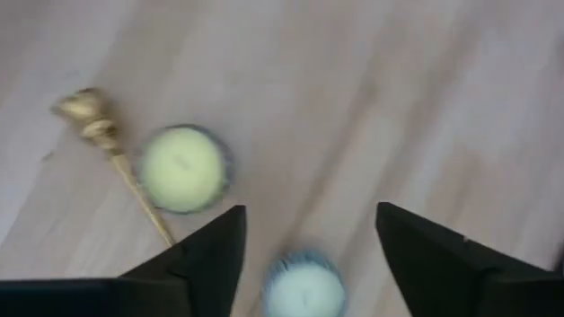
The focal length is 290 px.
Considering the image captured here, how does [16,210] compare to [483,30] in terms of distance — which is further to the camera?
[483,30]

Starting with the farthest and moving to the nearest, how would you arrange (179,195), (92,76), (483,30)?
(483,30) > (92,76) > (179,195)

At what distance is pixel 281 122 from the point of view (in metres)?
0.230

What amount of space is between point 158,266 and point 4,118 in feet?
0.770

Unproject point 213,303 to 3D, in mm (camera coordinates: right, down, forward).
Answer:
(-17, 37, 72)

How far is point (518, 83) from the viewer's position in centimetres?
24.9

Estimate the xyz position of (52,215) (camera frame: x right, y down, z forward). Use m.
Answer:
(-0.171, 0.043, 0.214)

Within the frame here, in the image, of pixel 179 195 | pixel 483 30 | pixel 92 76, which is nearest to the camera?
pixel 179 195

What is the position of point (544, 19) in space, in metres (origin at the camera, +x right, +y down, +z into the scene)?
(0.227, -0.120, 0.251)

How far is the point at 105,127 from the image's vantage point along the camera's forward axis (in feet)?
0.639

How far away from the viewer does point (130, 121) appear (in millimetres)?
219

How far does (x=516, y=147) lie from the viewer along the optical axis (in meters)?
0.249

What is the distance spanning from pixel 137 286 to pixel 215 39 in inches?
8.47

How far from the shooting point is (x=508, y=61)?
9.78 inches

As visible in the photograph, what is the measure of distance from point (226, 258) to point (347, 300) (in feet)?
0.625

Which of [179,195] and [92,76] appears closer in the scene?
[179,195]

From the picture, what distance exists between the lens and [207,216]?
22.5 cm

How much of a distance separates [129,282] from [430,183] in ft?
0.815

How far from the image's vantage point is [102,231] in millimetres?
217

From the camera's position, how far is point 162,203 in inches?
7.49

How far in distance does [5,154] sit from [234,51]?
184mm

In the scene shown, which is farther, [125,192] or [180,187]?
[125,192]
